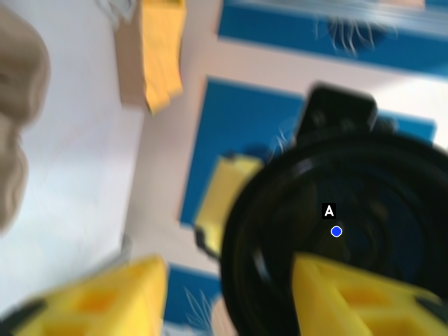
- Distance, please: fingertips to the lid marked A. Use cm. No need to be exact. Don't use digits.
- four centimetres
